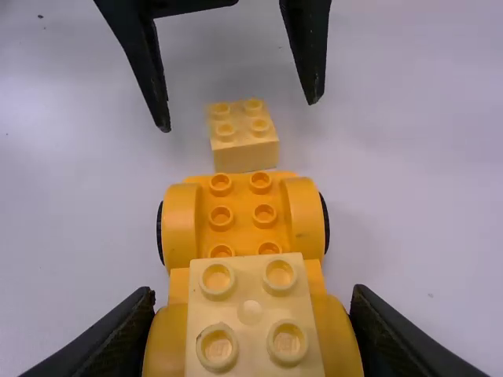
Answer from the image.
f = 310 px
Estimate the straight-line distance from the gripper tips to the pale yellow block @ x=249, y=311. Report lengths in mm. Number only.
18
